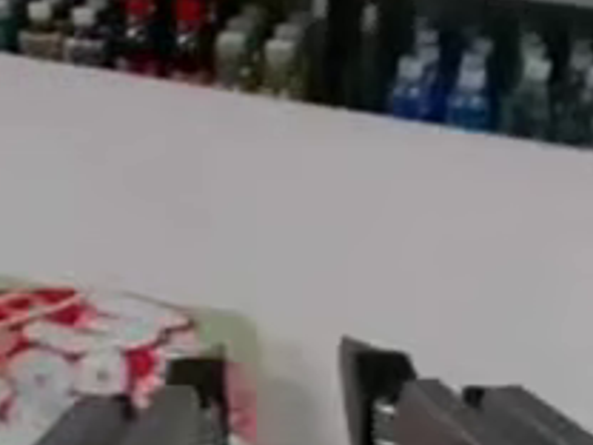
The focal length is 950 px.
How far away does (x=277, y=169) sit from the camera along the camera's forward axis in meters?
0.478

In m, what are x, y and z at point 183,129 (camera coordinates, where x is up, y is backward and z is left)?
(0.050, -0.507, 0.061)

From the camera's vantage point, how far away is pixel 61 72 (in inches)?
21.98

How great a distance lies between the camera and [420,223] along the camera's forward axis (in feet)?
1.461

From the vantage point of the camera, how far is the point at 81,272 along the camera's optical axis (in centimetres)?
38.5

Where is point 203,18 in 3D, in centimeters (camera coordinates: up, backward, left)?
(28.5, -130.4, 13.0)

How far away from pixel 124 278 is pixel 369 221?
12.2cm

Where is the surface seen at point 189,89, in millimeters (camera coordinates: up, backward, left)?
(78, -553, 63)

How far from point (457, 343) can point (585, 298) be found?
70 mm

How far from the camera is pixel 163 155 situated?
47.9 centimetres

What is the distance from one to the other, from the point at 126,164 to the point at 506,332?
0.204 meters

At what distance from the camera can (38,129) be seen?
492mm

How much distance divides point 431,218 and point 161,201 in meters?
0.127

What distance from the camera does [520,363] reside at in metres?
0.363

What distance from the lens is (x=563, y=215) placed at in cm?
46.3

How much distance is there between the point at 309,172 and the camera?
0.478 meters
